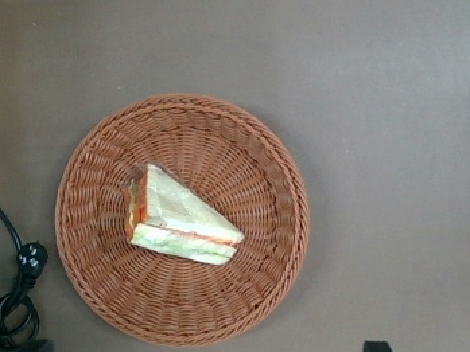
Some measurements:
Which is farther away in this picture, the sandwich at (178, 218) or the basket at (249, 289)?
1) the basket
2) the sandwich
1)
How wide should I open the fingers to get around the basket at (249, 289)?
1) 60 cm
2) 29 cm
2)
